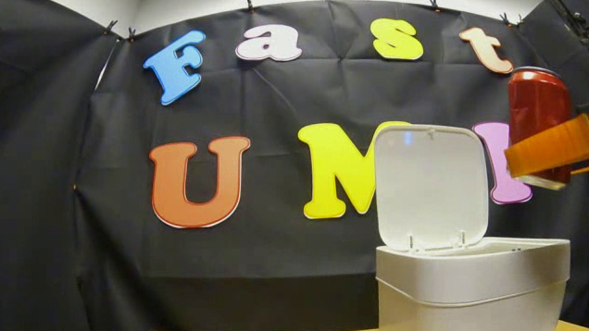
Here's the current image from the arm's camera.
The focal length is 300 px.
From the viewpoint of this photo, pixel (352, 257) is 706 mm away.
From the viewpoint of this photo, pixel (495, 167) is 717 mm away.
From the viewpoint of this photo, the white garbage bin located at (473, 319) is 194 mm away.
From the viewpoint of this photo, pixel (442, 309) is 201 mm away.
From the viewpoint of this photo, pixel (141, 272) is 702 mm away.
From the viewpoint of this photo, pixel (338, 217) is 752 mm away.
